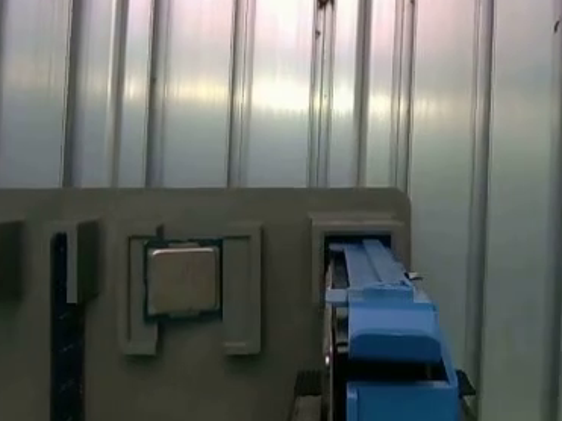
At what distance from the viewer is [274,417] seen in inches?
11.51

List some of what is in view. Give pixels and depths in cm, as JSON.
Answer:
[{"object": "processor chip", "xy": [184, 277], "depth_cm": 28.4}, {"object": "fixture", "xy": [55, 232], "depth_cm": 27.3}, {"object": "blue carrier", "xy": [387, 400], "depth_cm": 11.6}]

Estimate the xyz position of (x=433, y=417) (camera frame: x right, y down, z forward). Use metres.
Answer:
(0.029, 0.039, 0.114)

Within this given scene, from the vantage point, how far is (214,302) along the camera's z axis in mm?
286

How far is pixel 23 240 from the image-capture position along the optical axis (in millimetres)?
295

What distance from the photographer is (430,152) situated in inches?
11.51

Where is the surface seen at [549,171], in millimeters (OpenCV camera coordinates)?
(134, -19, 290)

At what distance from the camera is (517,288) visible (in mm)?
293

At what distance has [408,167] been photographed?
11.55 inches

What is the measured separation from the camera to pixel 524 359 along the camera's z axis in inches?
11.60

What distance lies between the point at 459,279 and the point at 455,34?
12.2cm

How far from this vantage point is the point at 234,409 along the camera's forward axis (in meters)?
0.294

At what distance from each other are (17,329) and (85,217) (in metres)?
0.061

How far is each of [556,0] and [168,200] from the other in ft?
0.720

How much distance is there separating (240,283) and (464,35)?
0.164 metres
